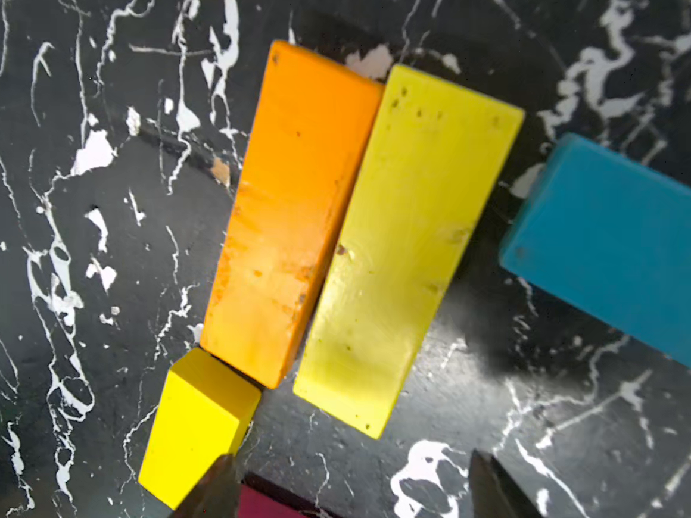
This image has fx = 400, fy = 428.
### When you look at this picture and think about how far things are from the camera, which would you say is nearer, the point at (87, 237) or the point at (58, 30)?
Closer: the point at (58, 30)

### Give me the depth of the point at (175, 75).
Around 4.7 inches.

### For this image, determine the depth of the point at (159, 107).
The point at (159, 107) sits about 4.9 inches away.

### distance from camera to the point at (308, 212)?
It's roughly 4.1 inches from the lens.

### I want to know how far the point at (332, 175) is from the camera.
I'd say 3.9 inches.

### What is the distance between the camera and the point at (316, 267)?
The point at (316, 267) sits about 4.3 inches away.

